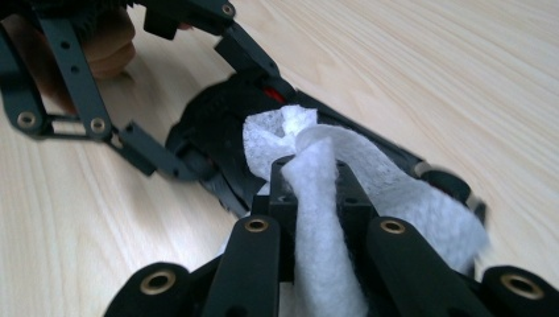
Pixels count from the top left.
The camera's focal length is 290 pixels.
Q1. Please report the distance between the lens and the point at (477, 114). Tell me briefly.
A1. I'd say 0.178 m.

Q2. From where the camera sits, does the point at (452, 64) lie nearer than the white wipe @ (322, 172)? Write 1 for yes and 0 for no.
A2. 0

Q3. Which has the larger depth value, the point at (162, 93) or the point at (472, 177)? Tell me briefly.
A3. The point at (162, 93), I'd say.

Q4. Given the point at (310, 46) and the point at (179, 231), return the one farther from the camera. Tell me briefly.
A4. Probably the point at (310, 46).

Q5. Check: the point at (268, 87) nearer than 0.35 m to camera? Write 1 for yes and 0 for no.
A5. 1

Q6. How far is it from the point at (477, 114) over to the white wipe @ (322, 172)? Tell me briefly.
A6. About 0.148 m, straight-line.

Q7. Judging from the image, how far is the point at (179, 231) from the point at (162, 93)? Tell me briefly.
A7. The distance is about 0.105 m.

